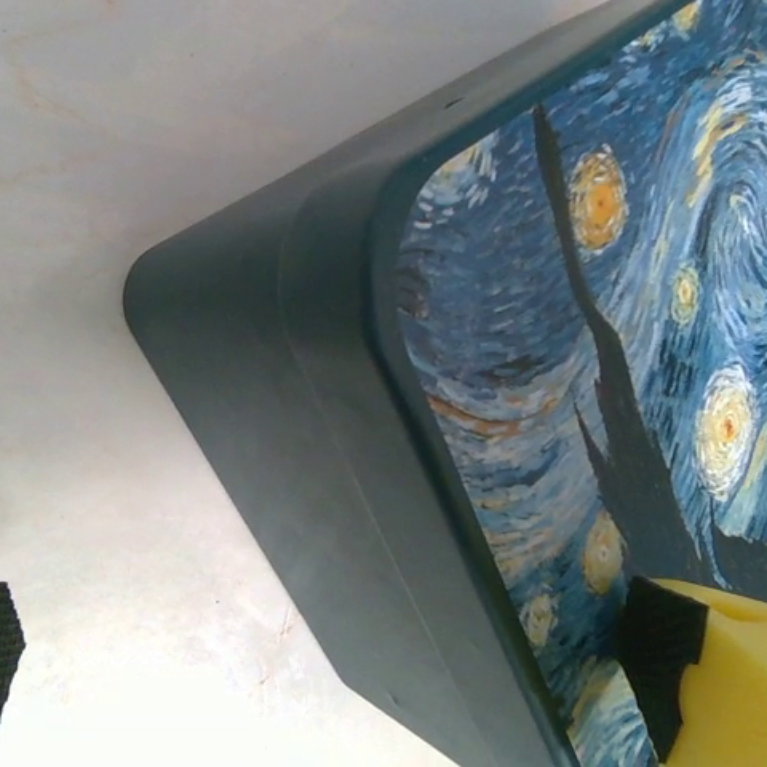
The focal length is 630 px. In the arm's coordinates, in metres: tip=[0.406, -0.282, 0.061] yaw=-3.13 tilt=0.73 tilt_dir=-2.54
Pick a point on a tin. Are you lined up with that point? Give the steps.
Tin: pixel (558, 320)
Going straight down, the gripper lands at: (190, 545)
Gap right in the picture ≈ 0.020 m
Gap up in the picture ≈ 0.043 m
Picture right, in the arm's axes = (cos(yaw), sin(yaw)) = (cos(-3.13), sin(-3.13)) = (-1.000, -0.012)
Picture up, in the arm's axes = (-sin(yaw), cos(yaw)) = (0.012, -1.000)
Move = gap right × picture right + gap up × picture up = 0.020 × (-1.000, -0.012) + 0.043 × (0.012, -1.000) = (-0.019, -0.043) m
Goal = tip + move = (0.406, -0.282) + (-0.019, -0.043) = (0.387, -0.325) m
Distance to move = √((-0.019)² + (-0.043)²) = 0.047 m
Lined up (within 0.02 m)? 0.047 ≥ 0.02, so no
